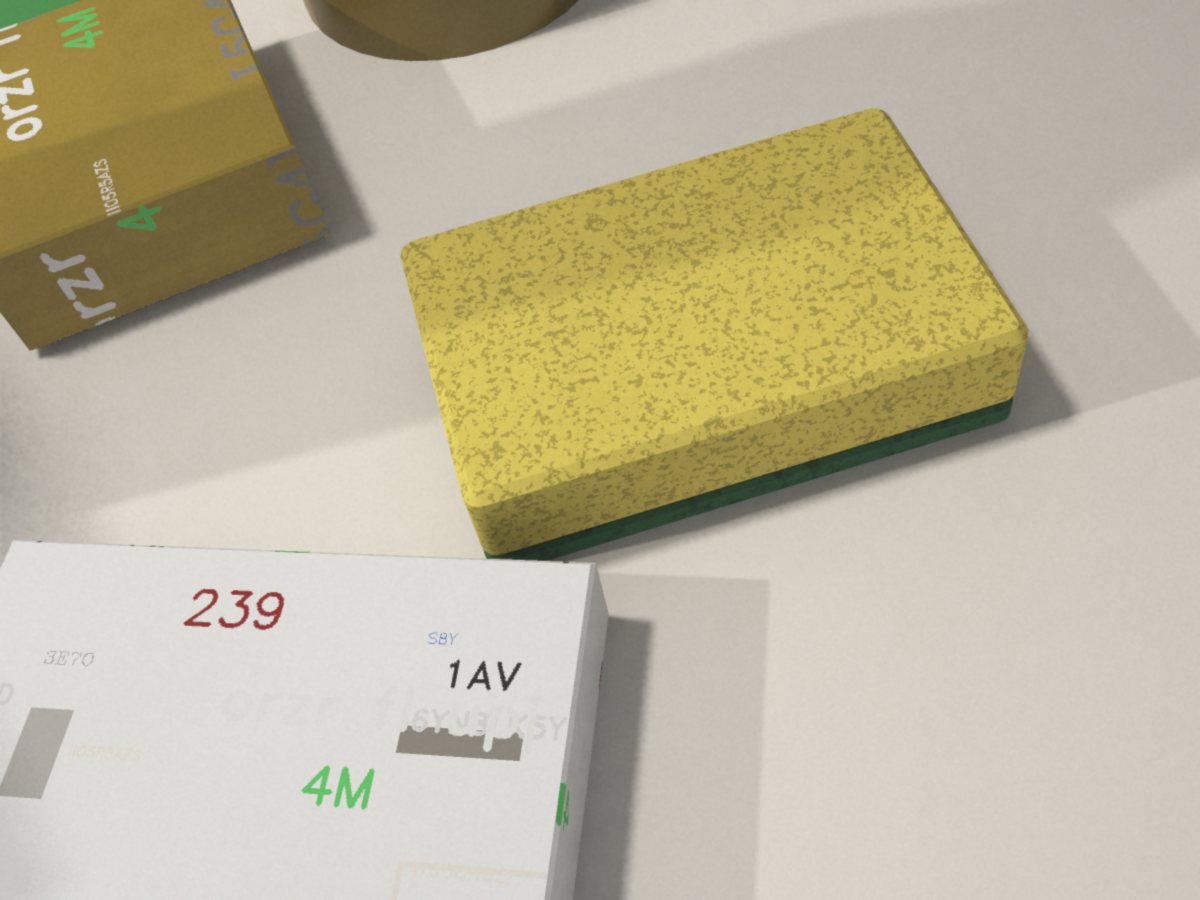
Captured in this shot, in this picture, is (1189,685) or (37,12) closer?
(1189,685)

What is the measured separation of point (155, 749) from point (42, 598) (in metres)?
0.04

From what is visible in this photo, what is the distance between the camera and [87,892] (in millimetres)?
199

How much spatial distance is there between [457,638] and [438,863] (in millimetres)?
39

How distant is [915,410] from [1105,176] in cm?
9.2

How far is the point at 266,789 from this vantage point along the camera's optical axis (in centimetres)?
20.6

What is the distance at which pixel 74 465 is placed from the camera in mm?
277

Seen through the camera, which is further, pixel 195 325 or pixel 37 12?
pixel 37 12

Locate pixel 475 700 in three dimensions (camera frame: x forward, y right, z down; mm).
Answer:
(210, -21, 42)

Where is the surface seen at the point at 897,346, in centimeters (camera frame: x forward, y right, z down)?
(23.4, 5.5, -1.9)

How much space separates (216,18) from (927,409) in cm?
20.1

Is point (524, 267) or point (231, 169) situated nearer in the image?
point (524, 267)

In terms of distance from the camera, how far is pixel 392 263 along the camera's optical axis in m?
0.30

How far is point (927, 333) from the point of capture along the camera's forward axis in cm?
23.5

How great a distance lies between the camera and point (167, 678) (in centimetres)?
22.0

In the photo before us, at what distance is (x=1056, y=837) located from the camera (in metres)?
0.21

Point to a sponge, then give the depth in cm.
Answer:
(707, 336), 24.1 cm

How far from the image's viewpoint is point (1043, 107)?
304 mm
